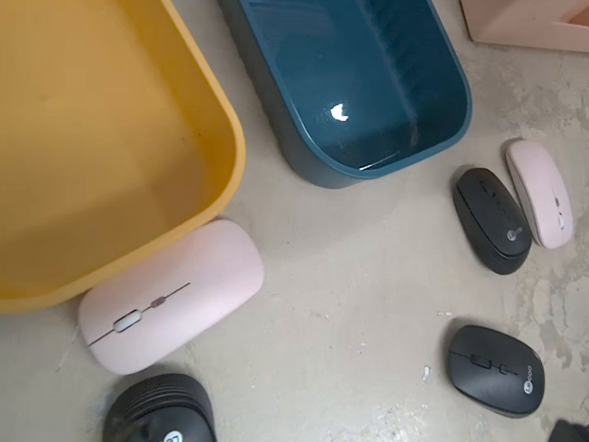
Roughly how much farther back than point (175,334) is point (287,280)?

47mm

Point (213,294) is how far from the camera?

274mm

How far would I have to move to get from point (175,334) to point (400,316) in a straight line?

168mm

